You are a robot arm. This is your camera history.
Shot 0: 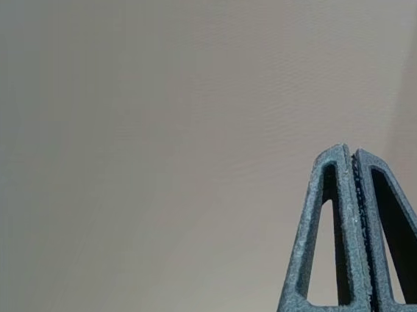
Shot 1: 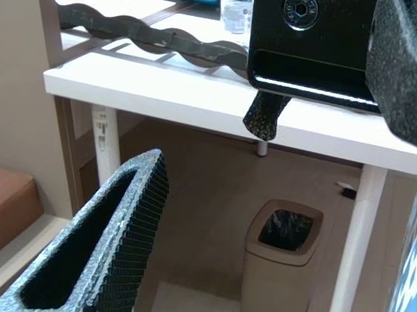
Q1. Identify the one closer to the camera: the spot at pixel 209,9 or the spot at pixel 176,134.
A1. spot at pixel 209,9

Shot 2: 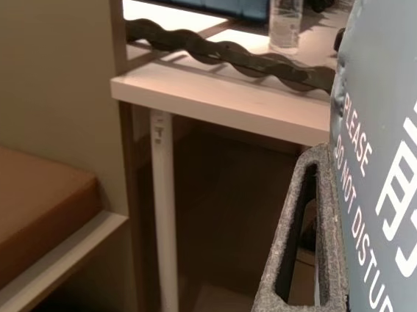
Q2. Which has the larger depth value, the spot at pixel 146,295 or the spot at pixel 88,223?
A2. spot at pixel 146,295

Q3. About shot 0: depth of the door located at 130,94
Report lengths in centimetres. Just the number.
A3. 56.3

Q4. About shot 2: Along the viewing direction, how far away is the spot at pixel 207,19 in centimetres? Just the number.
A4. 115.4

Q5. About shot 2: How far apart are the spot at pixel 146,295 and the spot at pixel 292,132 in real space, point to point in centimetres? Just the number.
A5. 64.9

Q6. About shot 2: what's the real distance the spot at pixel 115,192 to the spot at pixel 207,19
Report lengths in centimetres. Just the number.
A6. 46.2

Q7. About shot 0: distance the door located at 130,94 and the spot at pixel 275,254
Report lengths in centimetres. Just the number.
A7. 27.9

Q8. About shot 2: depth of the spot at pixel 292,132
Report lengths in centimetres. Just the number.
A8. 73.6

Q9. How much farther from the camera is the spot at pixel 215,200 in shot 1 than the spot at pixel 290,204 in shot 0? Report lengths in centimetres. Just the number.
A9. 112.4

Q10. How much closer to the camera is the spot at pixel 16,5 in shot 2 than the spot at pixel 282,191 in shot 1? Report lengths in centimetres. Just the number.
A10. 89.7

